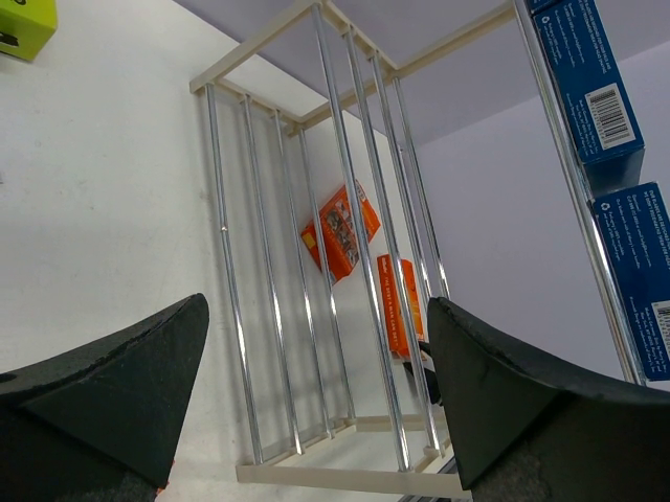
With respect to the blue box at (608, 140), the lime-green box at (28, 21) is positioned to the left in the frame.
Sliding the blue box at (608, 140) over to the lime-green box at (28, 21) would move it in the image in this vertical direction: up.
